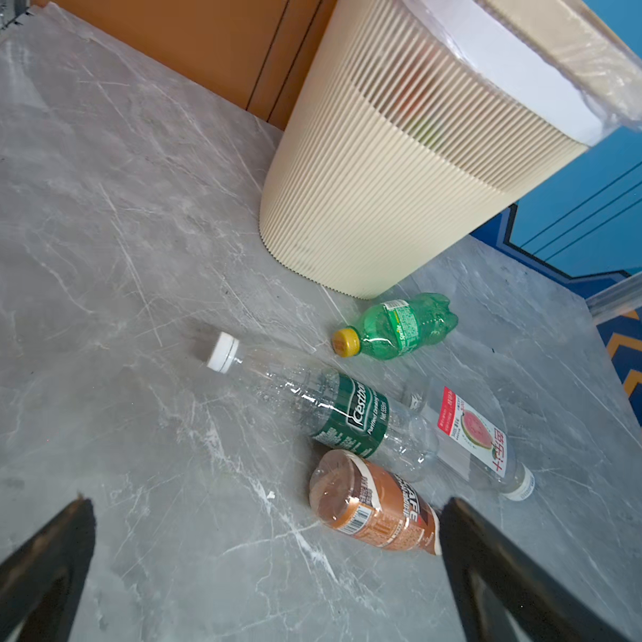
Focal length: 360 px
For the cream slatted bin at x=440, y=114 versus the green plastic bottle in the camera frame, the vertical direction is up.
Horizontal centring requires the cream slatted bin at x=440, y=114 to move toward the left.
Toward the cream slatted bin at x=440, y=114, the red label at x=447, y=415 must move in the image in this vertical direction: up.
